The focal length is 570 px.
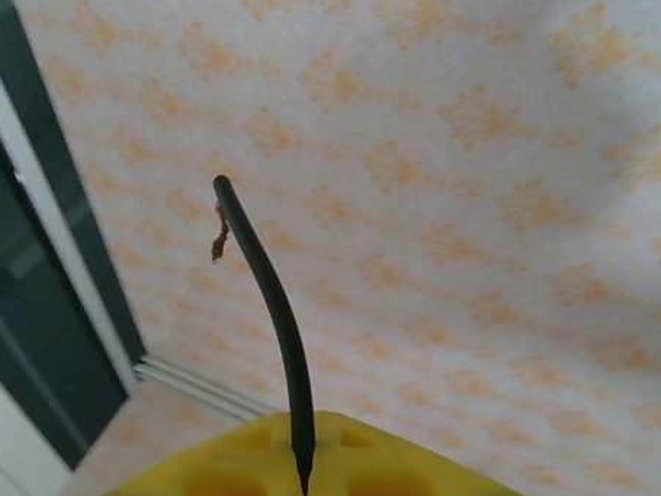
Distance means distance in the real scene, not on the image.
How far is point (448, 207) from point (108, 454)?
2.396 ft

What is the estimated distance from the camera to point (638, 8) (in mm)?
341

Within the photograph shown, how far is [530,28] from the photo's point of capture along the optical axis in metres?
0.374

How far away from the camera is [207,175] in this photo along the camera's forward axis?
2.022 feet

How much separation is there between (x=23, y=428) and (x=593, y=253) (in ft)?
8.433

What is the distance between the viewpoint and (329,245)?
2.007 ft

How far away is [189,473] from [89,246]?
2910 millimetres

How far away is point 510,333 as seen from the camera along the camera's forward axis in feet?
1.933

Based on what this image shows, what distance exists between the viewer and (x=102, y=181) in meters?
0.709

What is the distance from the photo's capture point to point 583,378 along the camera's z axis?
591mm

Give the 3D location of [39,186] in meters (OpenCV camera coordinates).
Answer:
(-1.046, -0.220, 1.992)

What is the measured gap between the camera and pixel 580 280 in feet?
1.653

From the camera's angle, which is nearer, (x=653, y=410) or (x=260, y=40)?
(x=260, y=40)

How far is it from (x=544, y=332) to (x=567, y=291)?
0.065 meters

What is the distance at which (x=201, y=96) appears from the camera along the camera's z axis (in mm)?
539

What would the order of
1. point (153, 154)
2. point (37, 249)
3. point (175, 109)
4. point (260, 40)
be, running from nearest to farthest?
point (260, 40), point (175, 109), point (153, 154), point (37, 249)

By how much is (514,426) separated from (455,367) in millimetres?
116

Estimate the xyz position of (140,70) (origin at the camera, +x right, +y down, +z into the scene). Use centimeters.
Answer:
(-18.8, -17.5, 54.7)

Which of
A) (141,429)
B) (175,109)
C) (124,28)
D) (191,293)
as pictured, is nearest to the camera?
(124,28)

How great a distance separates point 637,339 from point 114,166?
590 millimetres

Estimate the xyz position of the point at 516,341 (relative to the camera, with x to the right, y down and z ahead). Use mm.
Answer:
(191, 95, 593)

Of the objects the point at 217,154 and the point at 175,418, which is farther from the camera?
the point at 175,418

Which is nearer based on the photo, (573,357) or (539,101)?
(539,101)
